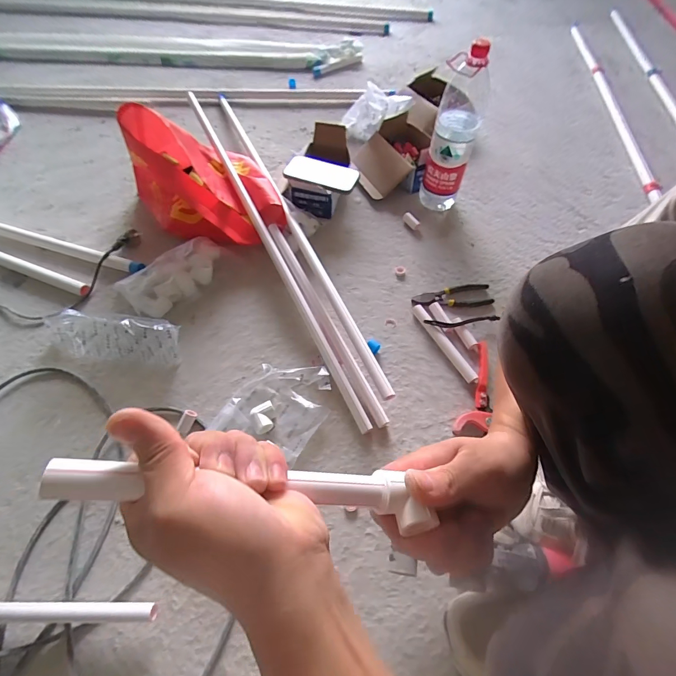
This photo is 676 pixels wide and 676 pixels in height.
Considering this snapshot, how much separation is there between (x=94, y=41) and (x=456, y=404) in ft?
5.001

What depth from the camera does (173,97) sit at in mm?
1111

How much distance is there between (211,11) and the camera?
4.696 ft

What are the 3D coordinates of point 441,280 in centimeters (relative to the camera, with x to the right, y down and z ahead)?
(21.7, -12.0, 77.8)

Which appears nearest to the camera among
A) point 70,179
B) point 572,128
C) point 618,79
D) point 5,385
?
point 5,385

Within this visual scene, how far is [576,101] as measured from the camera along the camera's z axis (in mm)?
1171

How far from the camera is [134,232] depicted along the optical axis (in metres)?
0.818

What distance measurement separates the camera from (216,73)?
121.6 centimetres

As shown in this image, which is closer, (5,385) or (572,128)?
(5,385)

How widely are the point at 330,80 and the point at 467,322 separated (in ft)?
3.286

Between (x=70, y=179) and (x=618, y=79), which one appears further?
(x=618, y=79)

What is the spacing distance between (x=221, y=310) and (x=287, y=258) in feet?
0.544

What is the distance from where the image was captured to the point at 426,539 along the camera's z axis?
26.5cm

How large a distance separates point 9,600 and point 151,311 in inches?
18.04

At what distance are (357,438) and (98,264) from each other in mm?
648

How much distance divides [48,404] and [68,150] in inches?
31.05

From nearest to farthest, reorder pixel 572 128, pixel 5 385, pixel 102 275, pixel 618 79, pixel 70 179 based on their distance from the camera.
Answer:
pixel 5 385 < pixel 102 275 < pixel 70 179 < pixel 572 128 < pixel 618 79

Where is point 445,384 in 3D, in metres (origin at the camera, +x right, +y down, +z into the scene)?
(0.188, 0.082, 0.653)

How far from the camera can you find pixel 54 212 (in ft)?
2.933

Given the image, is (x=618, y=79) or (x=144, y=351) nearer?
(x=144, y=351)

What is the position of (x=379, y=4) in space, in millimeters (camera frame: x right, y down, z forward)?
(170, -1359, 1518)

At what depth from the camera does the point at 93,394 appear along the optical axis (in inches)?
25.26

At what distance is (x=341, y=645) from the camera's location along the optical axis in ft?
0.610
